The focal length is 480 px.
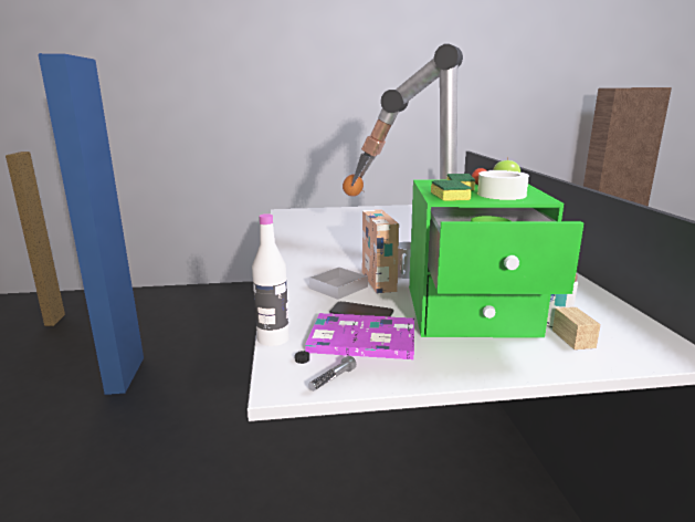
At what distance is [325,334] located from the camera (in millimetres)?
1133

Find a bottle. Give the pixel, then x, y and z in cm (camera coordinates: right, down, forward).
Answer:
(270, 289), at (-17.2, 6.3, 108.0)

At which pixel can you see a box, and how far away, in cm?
(380, 250), 137.6 cm

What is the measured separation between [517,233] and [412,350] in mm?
334

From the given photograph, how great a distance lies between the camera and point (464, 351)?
1.10 metres

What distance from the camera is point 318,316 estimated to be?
1.22m

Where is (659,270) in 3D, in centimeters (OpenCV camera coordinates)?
(78.4, 2.4, 121.8)

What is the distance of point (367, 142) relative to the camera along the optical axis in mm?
1577

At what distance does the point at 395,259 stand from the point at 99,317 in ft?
4.90

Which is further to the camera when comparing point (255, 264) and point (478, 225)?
point (255, 264)

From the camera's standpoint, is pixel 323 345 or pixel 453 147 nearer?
pixel 323 345

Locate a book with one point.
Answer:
(362, 336)

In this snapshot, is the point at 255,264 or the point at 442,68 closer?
the point at 255,264

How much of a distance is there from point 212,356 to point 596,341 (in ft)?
6.68

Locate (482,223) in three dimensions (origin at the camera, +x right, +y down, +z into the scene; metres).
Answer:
(0.261, -0.072, 0.937)

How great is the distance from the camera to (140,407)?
7.248ft

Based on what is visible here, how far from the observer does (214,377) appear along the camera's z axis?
2.44 metres

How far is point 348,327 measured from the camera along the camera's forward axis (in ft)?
3.82

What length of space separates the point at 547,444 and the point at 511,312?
96.0cm

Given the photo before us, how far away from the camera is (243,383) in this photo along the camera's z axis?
2.39m
